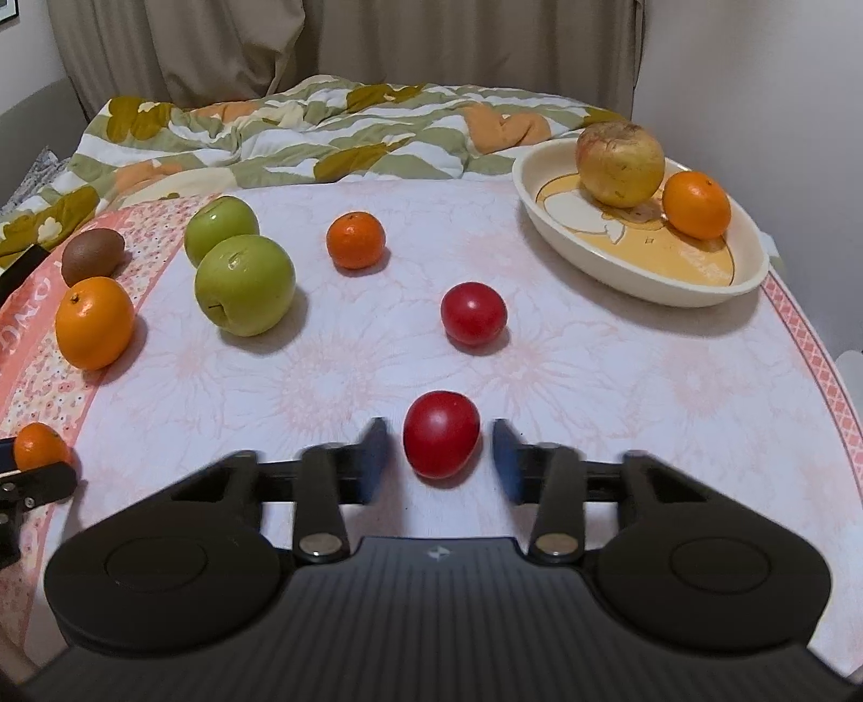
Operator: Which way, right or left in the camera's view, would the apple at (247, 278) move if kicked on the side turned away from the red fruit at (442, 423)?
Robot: right
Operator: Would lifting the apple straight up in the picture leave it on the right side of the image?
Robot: no
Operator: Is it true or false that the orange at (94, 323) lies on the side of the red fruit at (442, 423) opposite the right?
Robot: true
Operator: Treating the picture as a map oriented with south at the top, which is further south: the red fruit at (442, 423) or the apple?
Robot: the apple
